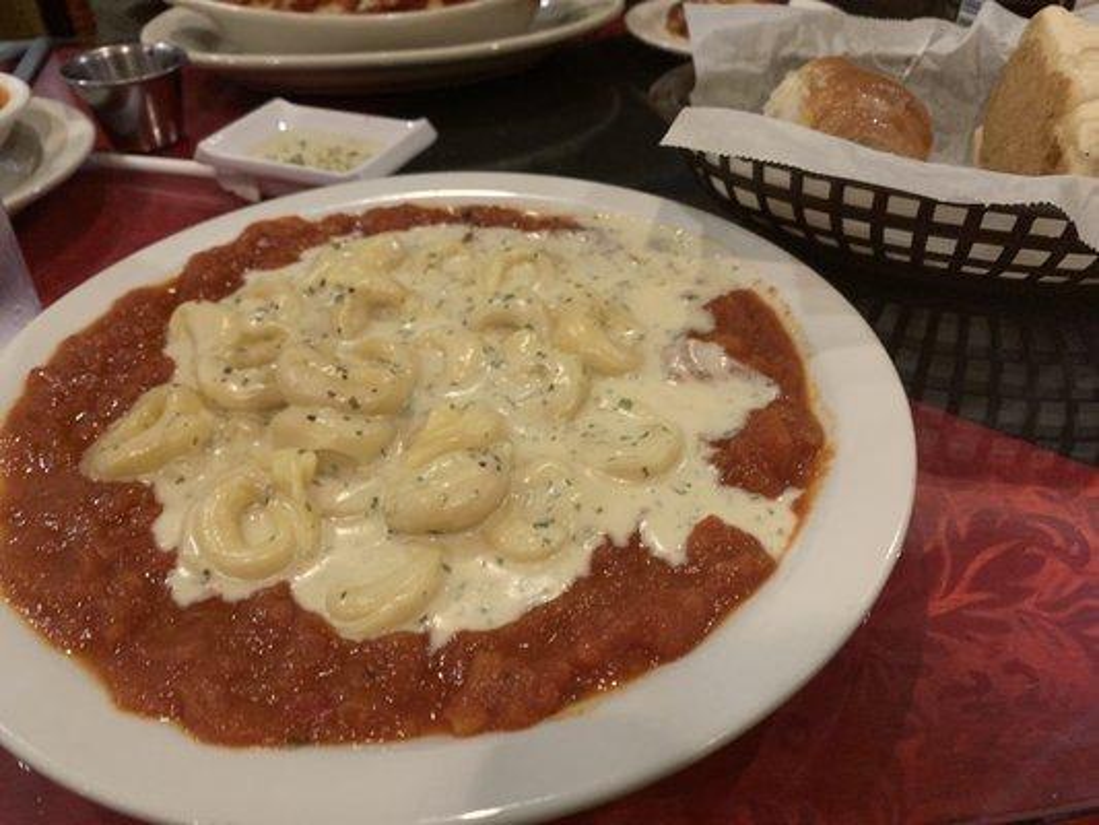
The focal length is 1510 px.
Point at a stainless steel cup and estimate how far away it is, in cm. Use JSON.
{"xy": [132, 91], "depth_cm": 73.7}
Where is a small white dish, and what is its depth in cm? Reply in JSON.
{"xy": [318, 126], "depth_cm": 73.8}
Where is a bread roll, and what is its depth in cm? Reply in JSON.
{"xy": [854, 106], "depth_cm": 58.6}
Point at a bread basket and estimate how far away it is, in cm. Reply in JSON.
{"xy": [904, 225], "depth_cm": 53.3}
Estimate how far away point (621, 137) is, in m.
0.765
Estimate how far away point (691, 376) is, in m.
0.532
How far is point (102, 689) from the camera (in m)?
0.436
